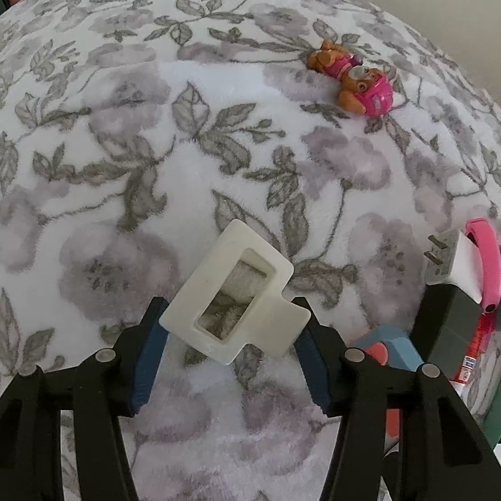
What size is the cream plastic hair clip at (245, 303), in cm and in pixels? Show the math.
Actual size ≈ 5.0 cm
Edges: (207, 356), (281, 255)
Size in the image = √((281 − 207)² + (356 − 255)²) = 125 px
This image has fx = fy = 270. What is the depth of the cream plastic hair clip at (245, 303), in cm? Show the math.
Depth = focal length × actual size ÷ size in the image = 270 × 5.0 ÷ 125 = 10.8 cm
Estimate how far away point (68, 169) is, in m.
0.16
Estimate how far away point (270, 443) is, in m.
0.12
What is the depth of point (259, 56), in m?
0.19
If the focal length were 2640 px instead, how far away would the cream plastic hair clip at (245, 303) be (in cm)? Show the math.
Depth = focal length × actual size ÷ size in the image = 2640 × 5.0 ÷ 125 = 105.6 cm
